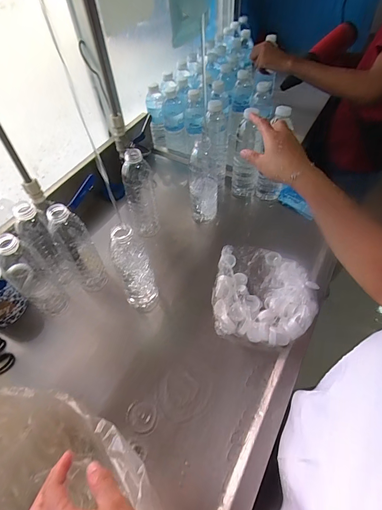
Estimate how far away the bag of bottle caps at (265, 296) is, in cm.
59.2
